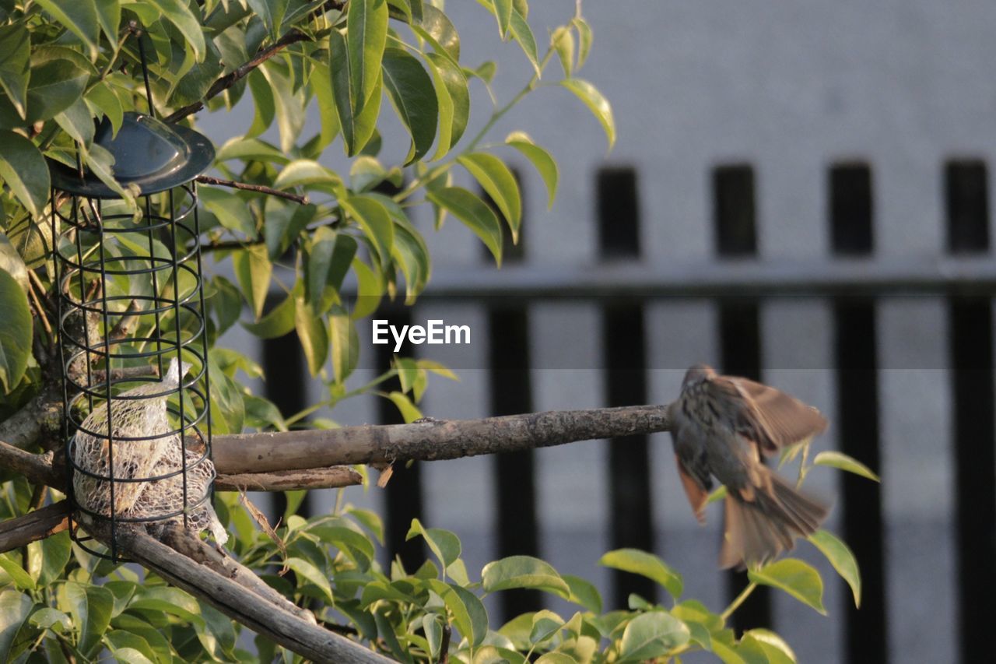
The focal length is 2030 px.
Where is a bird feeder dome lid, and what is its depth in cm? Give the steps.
Location: (141, 158)
Opposite edges: (53, 176), (210, 144)
Size in the image = sqrt((210 - 53)^2 + (176 - 144)^2) = 160 px
Real size: about 10.7 cm
Depth = focal length * real size / size in the image = 2030 * 10.7 / 160 = 135.8 cm
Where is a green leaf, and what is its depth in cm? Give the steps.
Location: (344, 99)
Opposite edges: (333, 30), (362, 148)
Size in the image = sqrt((362 - 333)^2 + (148 - 30)^2) = 122 px
Real size: about 8.0 cm
Depth = focal length * real size / size in the image = 2030 * 8.0 / 122 = 133.1 cm
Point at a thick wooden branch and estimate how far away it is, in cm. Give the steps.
Location: (431, 437)
Opposite edges: (216, 458), (666, 418)
Size in the image = sqrt((666 - 216)^2 + (458 - 418)^2) = 452 px
Real size: about 31.8 cm
Depth = focal length * real size / size in the image = 2030 * 31.8 / 452 = 142.8 cm
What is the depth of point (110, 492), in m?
1.418
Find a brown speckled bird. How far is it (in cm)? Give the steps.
Location: (734, 460)
Opposite edges: (708, 366), (776, 556)
Size in the image = sqrt((776 - 708)^2 + (556 - 366)^2) = 202 px
Real size: about 14.9 cm
Depth = focal length * real size / size in the image = 2030 * 14.9 / 202 = 149.7 cm
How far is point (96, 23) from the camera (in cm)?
118.9
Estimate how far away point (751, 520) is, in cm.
152.9
